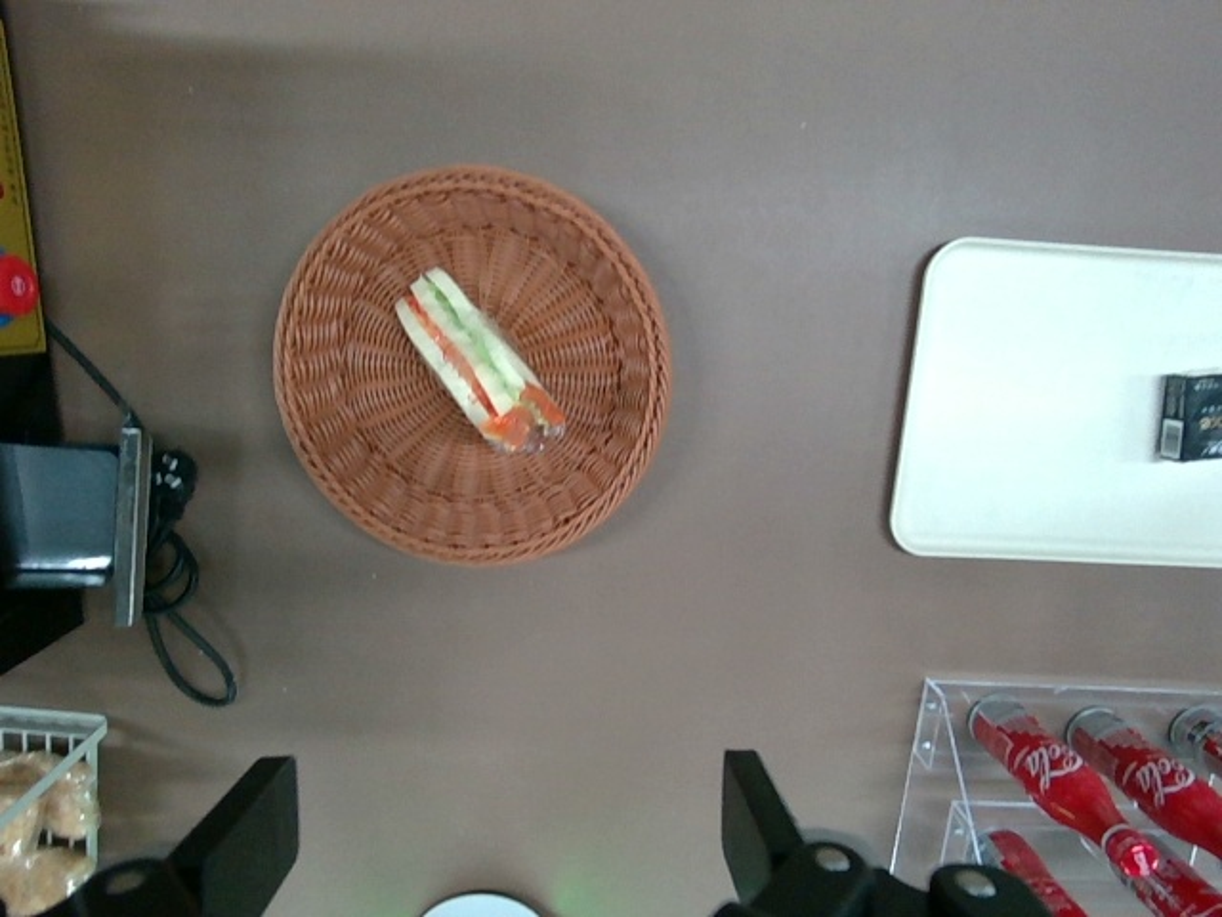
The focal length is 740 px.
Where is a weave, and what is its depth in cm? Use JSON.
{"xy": [380, 442], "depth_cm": 59.9}
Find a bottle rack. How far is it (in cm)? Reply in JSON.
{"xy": [1070, 805], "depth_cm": 57.3}
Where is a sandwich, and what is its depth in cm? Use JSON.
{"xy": [478, 360], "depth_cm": 49.6}
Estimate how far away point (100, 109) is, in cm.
54.9
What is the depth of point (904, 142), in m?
0.576
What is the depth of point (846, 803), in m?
0.704
